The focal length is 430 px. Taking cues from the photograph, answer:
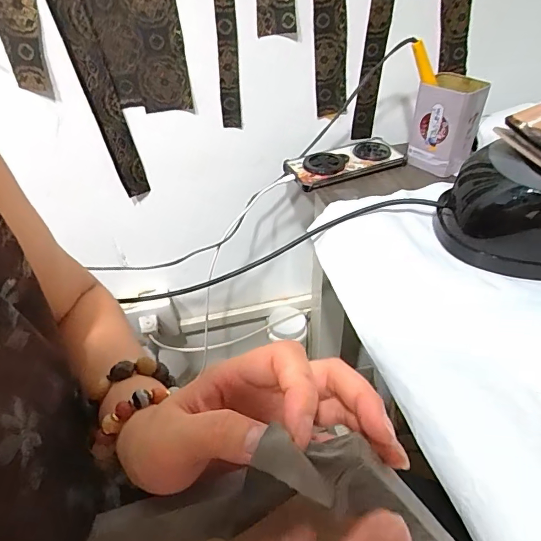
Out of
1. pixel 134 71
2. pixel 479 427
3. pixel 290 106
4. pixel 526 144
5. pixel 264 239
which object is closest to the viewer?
pixel 479 427

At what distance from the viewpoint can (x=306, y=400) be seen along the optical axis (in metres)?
0.19

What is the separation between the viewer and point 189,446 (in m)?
0.19

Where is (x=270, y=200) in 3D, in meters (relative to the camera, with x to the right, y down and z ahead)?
(0.000, -0.115, 0.708)

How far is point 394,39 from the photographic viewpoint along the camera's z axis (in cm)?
58.5

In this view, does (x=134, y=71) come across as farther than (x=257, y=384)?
Yes

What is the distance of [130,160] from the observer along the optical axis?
608 mm

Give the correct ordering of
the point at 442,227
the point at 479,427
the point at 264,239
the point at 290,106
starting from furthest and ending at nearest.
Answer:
the point at 264,239, the point at 290,106, the point at 442,227, the point at 479,427

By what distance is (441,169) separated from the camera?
0.59 m

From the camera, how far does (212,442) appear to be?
185mm

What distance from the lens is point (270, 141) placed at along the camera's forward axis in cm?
62.3

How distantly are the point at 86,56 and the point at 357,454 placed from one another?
20.98 inches

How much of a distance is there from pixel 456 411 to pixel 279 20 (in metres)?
0.48

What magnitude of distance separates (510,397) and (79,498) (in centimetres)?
31.5

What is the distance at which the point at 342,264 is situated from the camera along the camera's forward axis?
514mm

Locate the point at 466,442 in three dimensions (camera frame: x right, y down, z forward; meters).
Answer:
(0.147, 0.129, 0.323)

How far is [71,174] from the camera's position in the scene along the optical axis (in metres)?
0.60

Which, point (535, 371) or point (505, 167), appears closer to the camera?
point (535, 371)

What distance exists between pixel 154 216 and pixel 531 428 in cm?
55.0

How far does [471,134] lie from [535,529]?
0.47 metres

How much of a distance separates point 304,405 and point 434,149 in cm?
49.8

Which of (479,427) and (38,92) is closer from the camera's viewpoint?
(479,427)

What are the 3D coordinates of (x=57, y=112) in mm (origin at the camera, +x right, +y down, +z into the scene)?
(-271, -201, 544)
